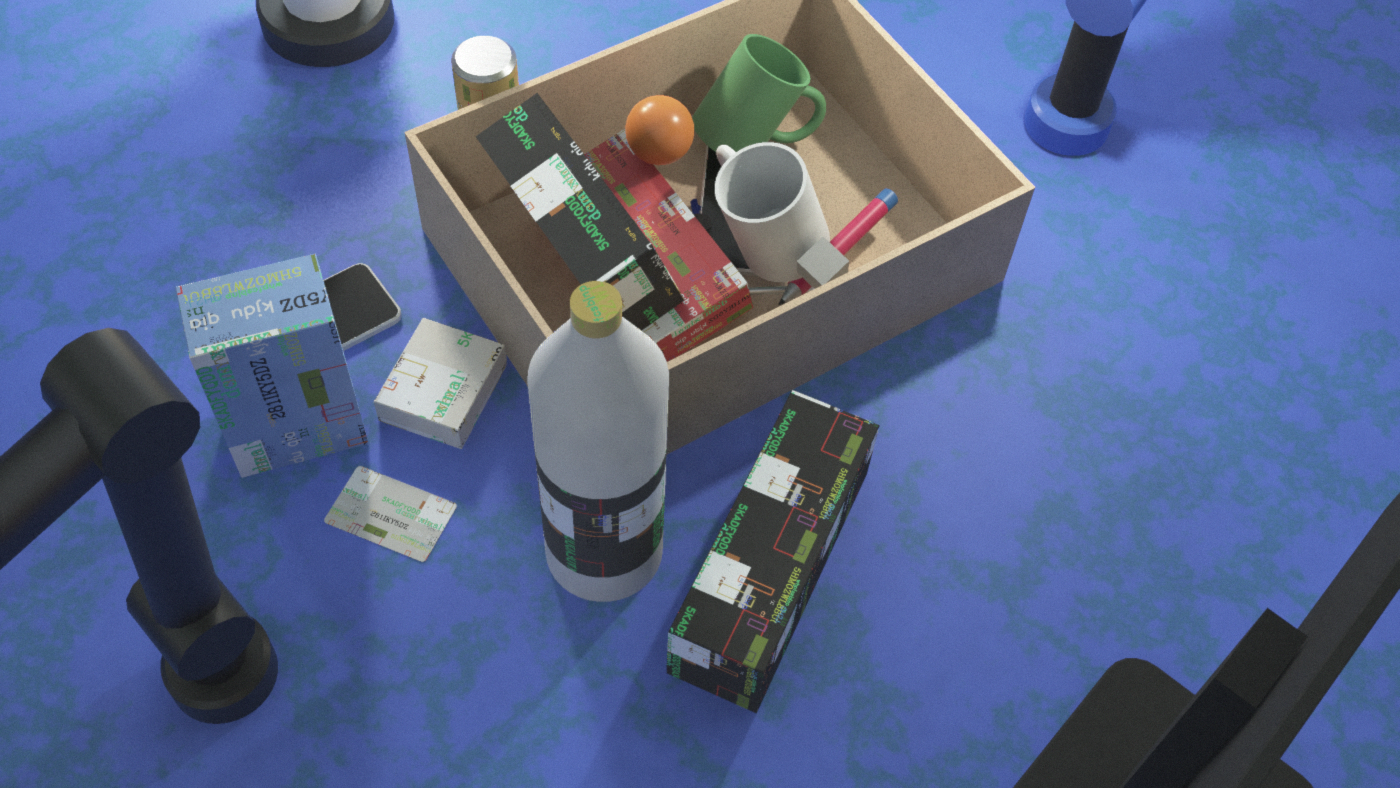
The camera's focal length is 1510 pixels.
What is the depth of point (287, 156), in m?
1.33
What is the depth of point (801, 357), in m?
1.18
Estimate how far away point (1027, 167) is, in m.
1.36
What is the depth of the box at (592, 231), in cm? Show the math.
True span ≈ 19.9 cm
Edges: (508, 113), (655, 319)
Apparent span = √((655 − 508)² + (319 − 113)²) = 253 px
Depth = focal length × true span ÷ apparent span = 1510 × 19.9 ÷ 253 = 118.8 cm
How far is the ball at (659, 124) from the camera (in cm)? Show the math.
True span ≈ 5.5 cm
Edges: (659, 95), (659, 164)
Apparent span = 164 − 95 = 69 px
Depth = focal length × true span ÷ apparent span = 1510 × 5.5 ÷ 69 = 120.4 cm
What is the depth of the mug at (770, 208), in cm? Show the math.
True span ≈ 11.4 cm
Edges: (747, 146), (796, 279)
Apparent span = √((796 − 747)² + (279 − 146)²) = 142 px
Depth = focal length × true span ÷ apparent span = 1510 × 11.4 ÷ 142 = 121.2 cm
